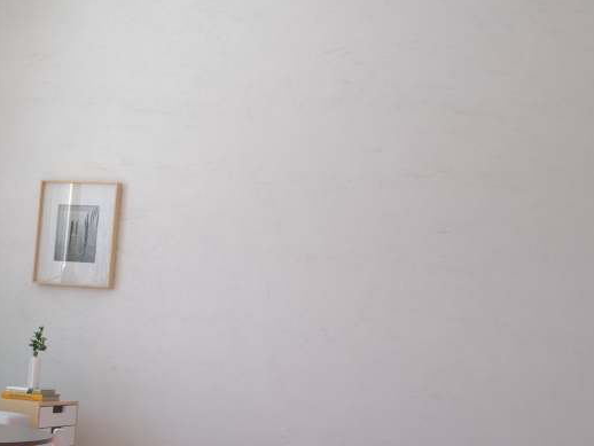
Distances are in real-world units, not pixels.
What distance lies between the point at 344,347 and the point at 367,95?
1.18 meters

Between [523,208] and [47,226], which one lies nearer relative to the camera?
[523,208]

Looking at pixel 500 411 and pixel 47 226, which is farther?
pixel 47 226

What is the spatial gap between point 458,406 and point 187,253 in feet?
4.90

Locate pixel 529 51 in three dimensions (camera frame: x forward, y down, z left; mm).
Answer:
(4601, -763, -1036)

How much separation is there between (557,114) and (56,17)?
2588mm

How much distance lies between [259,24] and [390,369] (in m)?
1.78

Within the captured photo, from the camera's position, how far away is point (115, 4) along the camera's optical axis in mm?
5261

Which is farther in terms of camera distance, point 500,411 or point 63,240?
point 63,240

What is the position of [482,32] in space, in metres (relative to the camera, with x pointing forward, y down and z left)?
(4.68, -0.86, -0.84)

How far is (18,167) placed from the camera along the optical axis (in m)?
5.29

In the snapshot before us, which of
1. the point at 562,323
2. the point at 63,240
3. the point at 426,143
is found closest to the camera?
the point at 562,323

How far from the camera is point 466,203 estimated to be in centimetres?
458

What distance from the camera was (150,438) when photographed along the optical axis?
4.87 metres

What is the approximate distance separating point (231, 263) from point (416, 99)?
1.16 meters

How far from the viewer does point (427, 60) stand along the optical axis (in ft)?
15.5

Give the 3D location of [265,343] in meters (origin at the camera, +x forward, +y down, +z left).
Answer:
(4.77, 0.57, 0.15)

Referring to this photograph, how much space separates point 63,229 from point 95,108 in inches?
25.1

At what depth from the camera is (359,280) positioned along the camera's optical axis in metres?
4.68

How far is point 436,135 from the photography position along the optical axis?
4671 millimetres

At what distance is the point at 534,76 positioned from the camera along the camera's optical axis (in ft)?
15.0

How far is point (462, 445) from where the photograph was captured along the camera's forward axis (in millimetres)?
4431

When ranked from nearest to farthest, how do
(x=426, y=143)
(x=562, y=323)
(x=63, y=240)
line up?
1. (x=562, y=323)
2. (x=426, y=143)
3. (x=63, y=240)
